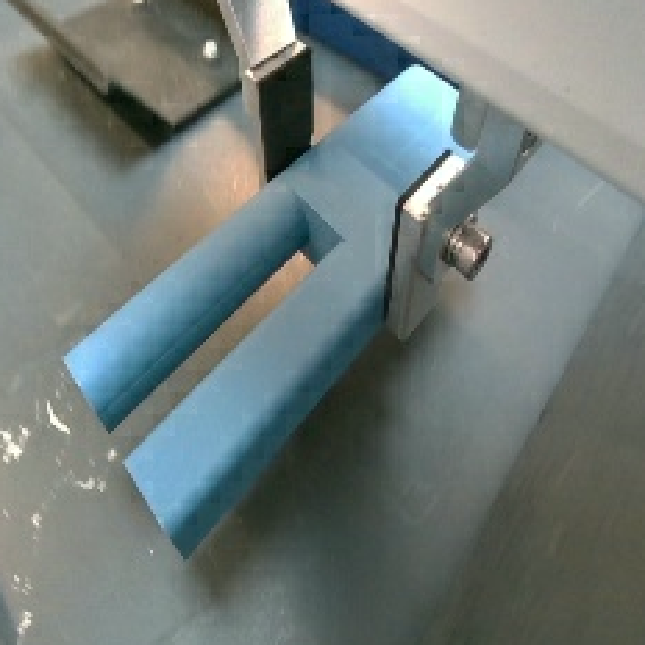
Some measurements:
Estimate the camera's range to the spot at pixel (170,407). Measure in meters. Roughly 0.163 m from the viewpoint.
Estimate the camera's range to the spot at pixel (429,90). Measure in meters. Roughly 0.168 m from the viewpoint.
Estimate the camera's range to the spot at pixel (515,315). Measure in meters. Roughly 0.187 m from the viewpoint.
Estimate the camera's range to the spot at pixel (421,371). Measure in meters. Roughly 0.173 m from the viewpoint.
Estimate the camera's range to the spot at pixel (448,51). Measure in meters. Roughly 0.074 m from the viewpoint.
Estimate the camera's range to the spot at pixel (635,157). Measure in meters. Roughly 0.060 m from the viewpoint.
